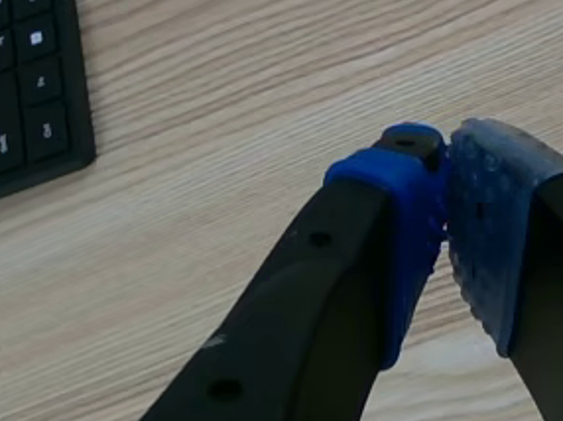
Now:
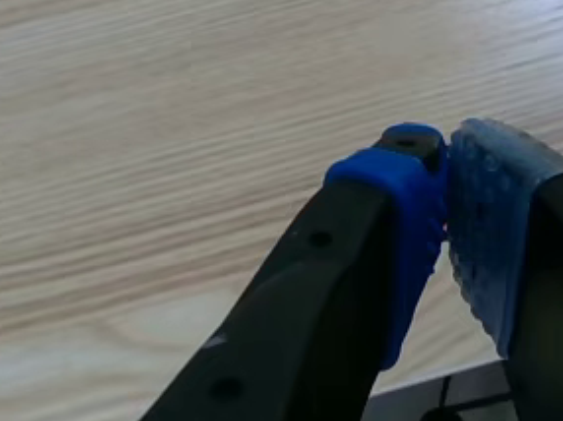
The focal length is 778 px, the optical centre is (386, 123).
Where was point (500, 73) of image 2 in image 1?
out of view
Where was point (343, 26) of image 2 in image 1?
out of view
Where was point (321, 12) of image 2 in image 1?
out of view
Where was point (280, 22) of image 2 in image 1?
out of view
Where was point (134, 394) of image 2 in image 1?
out of view
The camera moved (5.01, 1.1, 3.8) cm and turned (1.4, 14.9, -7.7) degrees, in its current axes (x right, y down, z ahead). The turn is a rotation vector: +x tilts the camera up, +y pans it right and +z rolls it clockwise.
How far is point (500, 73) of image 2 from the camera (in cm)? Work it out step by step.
Match in image 1: out of view, so can't triangulate
Estimated depth ≈ 21.0 cm
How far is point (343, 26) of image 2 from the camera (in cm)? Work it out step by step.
Match in image 1: out of view, so can't triangulate
Estimated depth ≈ 21.5 cm
